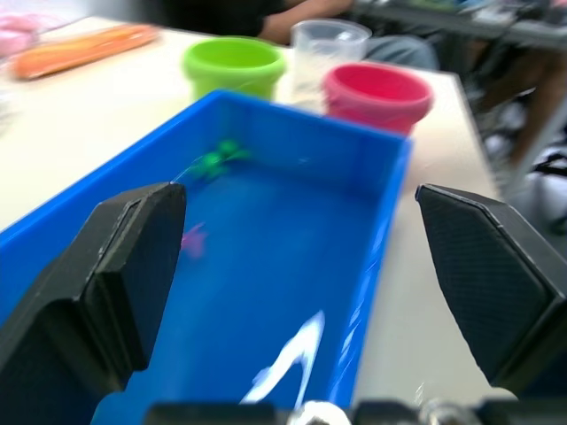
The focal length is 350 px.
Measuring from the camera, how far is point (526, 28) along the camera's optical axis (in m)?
1.00

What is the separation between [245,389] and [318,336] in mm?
56

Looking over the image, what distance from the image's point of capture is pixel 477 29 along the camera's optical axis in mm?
1041

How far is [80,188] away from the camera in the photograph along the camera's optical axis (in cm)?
21.3

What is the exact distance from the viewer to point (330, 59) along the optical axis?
1.442ft

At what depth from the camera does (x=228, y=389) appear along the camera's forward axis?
0.617 ft

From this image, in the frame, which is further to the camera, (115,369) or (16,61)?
(16,61)

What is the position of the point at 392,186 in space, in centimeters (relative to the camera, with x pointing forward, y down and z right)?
(24.8, -1.6, 7.9)

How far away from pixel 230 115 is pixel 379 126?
0.14m

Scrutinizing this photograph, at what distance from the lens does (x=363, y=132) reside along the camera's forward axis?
0.30 metres

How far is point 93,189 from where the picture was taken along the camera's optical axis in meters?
0.22

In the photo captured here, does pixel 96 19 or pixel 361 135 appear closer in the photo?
pixel 361 135

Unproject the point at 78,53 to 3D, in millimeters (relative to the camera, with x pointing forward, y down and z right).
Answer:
(572, -255, -332)

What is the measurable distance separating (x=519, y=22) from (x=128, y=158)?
124.3 centimetres

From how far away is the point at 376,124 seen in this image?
0.33 metres

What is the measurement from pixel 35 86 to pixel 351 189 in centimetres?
49.1

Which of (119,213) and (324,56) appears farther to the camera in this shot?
(324,56)
